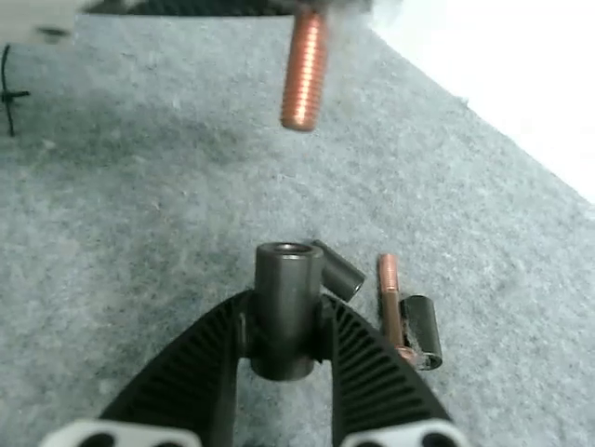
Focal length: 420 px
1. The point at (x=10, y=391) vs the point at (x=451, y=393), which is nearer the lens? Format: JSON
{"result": "point at (x=10, y=391)"}
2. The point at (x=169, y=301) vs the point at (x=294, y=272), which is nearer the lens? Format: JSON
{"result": "point at (x=294, y=272)"}
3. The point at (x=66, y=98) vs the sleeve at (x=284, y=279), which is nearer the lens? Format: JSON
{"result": "sleeve at (x=284, y=279)"}
